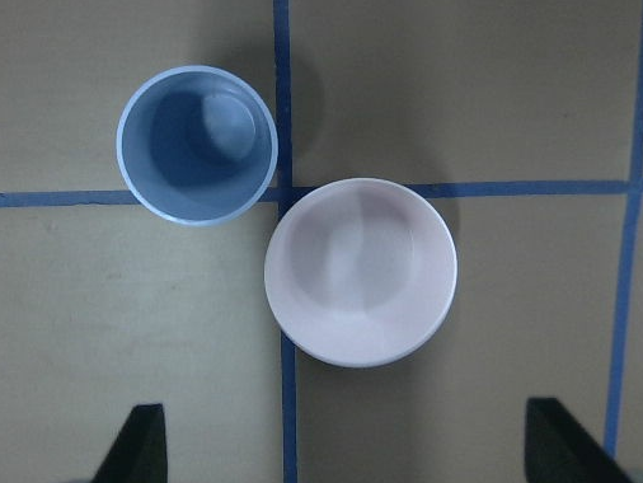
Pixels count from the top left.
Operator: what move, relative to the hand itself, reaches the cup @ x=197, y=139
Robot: Estimate: 0.077 m to the left, 0.074 m up and 0.235 m forward.
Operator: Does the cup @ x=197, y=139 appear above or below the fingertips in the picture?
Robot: The cup @ x=197, y=139 appears above the fingertips in the picture.
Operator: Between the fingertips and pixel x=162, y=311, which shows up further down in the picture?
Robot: In the picture, the fingertips appear further down.
